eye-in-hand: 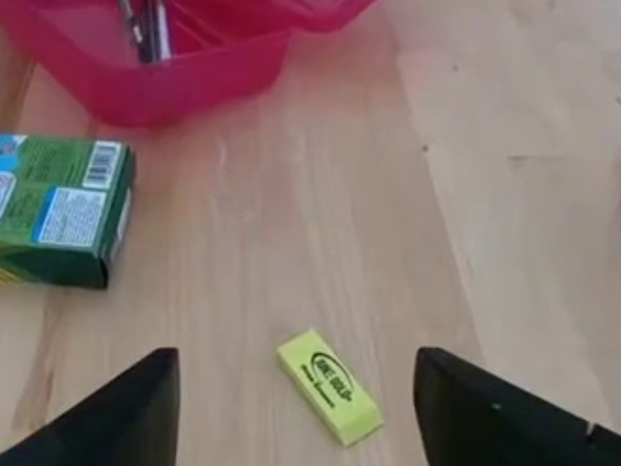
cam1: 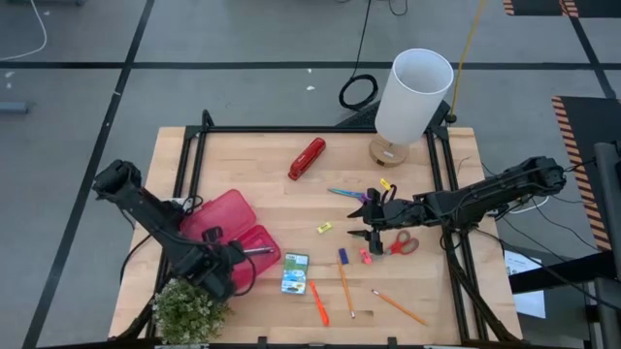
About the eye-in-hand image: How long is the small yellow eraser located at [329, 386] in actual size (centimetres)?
About 4.9cm
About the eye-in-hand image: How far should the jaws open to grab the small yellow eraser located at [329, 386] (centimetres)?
About 2.1cm
